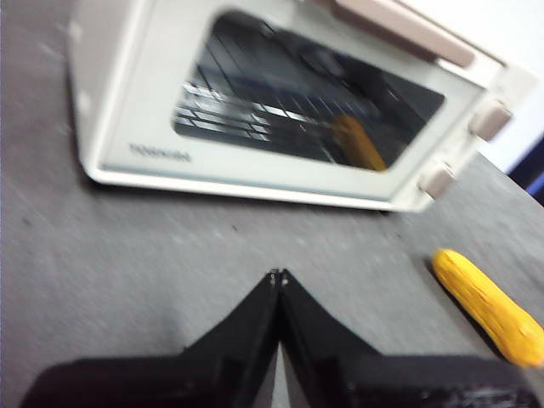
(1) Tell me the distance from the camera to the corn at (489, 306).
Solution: About 36.3 cm
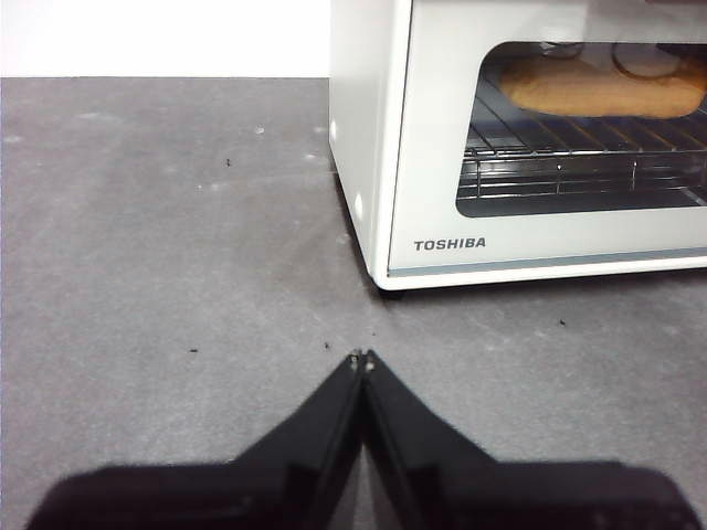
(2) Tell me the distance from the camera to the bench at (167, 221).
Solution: About 37.6 cm
